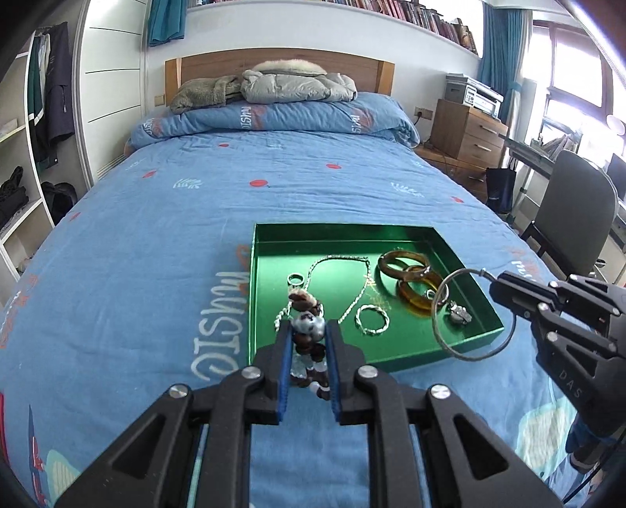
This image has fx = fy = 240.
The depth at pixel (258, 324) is 25 cm.
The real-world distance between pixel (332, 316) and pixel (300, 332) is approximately 16 cm.
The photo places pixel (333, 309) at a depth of 27 cm.
